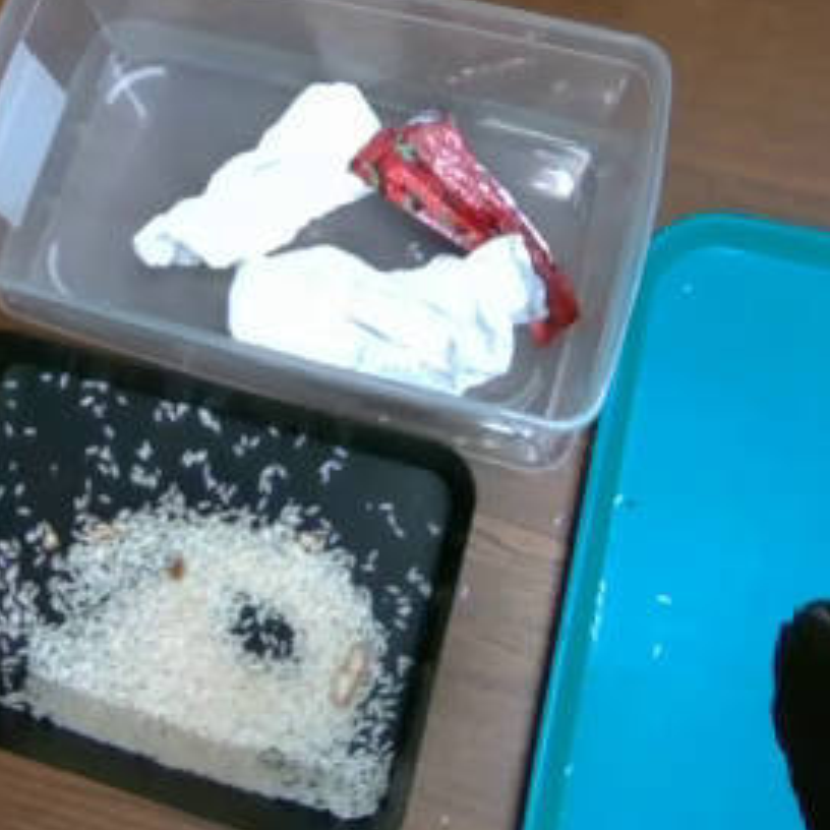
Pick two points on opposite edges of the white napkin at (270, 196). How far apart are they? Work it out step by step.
Real span ≈ 12.7 cm
Opposite edges: (190, 265), (370, 113)
Span in the image = √((370 - 190)² + (265 - 113)²) = 236 px
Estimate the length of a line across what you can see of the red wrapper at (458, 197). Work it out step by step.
Real span ≈ 13.4 cm
Opposite edges: (385, 129), (579, 310)
Span in the image = √((579 - 385)² + (310 - 129)²) = 265 px
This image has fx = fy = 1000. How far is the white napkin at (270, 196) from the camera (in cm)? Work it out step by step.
Depth = focal length · real span / span in the image = 1000 · 12.7 / 236 = 53.8 cm
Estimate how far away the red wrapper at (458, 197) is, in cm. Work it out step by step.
Depth = focal length · real span / span in the image = 1000 · 13.4 / 265 = 50.6 cm
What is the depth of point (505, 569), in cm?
48.5
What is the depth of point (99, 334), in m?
0.51
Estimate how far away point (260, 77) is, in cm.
56.6
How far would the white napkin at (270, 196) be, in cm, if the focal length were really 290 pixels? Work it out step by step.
Depth = focal length · real span / span in the image = 290 · 12.7 / 236 = 15.6 cm
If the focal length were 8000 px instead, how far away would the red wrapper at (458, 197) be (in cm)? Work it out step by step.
Depth = focal length · real span / span in the image = 8000 · 13.4 / 265 = 404.5 cm
